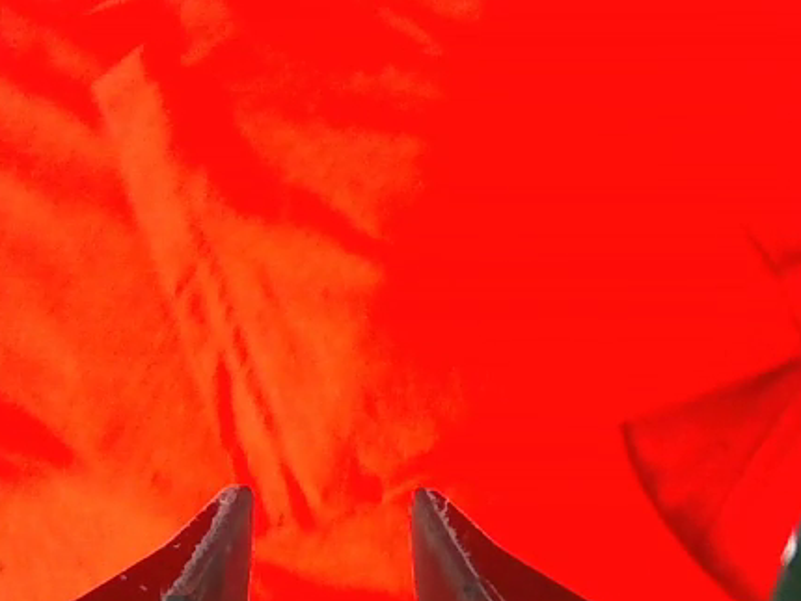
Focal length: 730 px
You're trying to reach the cloth seen at <513, 235>. Move left or right?
Answer: right
How far is it, along the gripper's heading, from the fingertips to the cloth seen at <513, 235>? Use meters. Leave out the unit.
Answer: 0.108
